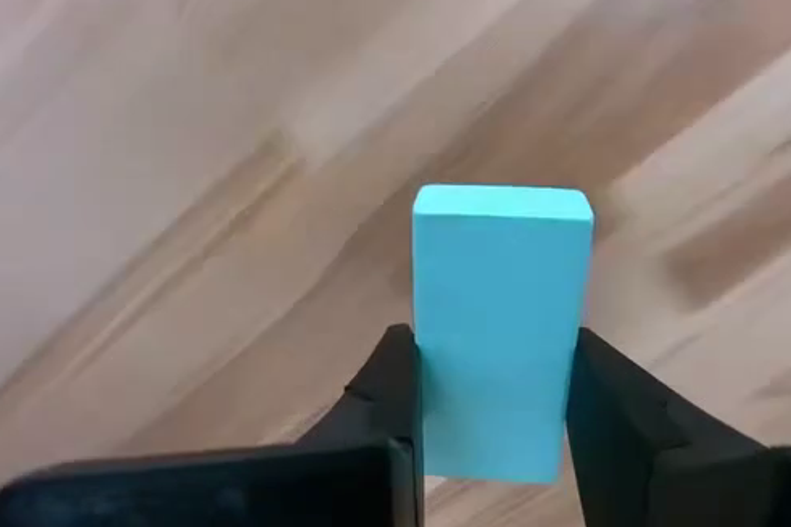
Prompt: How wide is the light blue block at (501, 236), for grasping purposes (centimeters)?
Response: 2.8 cm

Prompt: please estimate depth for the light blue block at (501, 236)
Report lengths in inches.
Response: 3.4 in

